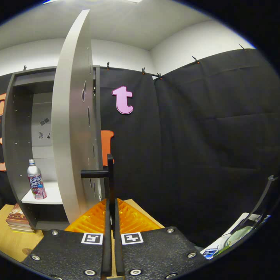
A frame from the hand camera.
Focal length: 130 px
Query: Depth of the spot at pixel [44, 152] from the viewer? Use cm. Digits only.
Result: 18.9
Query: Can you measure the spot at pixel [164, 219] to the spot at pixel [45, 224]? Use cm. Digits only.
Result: 39.8
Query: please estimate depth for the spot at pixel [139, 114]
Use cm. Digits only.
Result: 36.5
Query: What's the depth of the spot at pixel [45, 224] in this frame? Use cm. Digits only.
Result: 11.5
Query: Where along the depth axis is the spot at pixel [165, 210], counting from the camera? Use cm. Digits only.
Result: 37.5
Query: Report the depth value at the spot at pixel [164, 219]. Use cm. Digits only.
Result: 37.0
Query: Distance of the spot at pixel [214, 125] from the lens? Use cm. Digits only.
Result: 26.8
